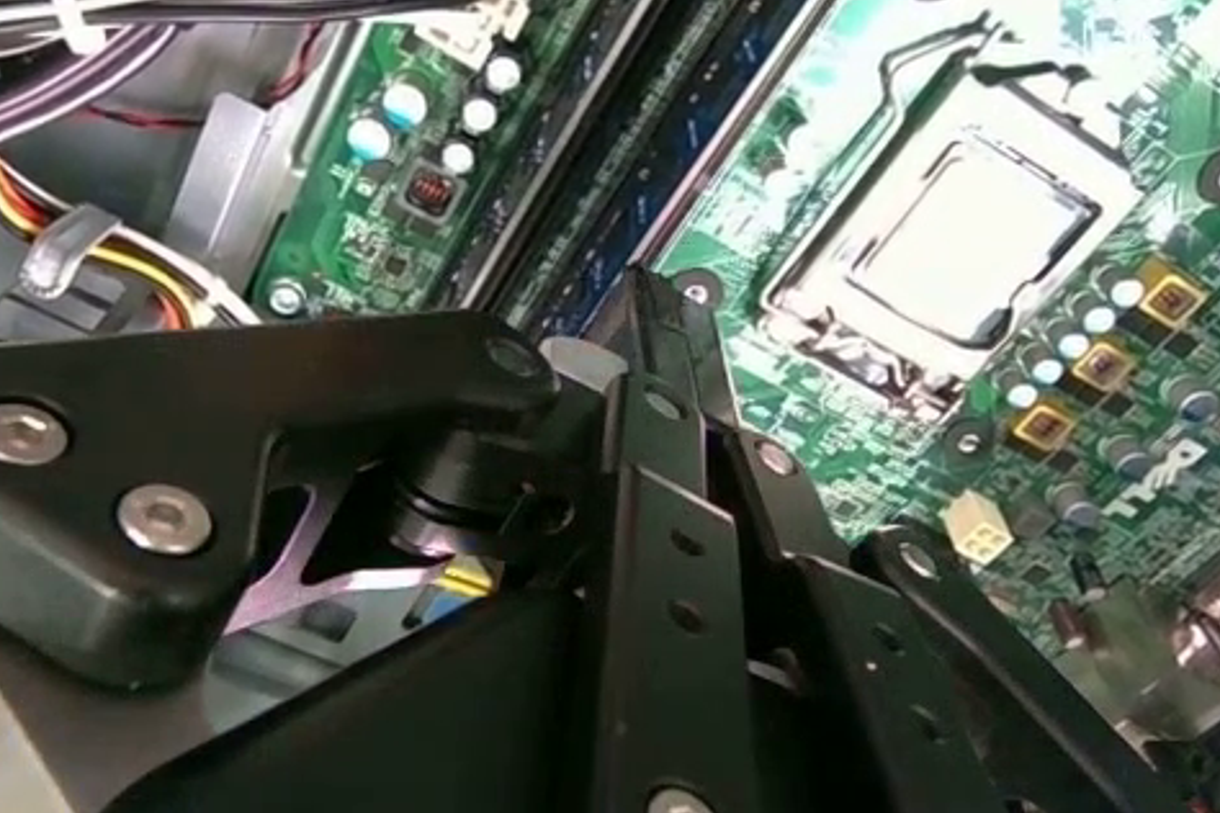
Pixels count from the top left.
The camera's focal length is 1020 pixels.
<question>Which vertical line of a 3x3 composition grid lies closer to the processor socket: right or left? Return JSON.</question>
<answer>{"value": "right"}</answer>
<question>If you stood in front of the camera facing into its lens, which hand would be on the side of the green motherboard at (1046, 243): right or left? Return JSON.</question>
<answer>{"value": "left"}</answer>
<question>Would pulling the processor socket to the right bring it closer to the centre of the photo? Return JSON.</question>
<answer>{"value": "no"}</answer>
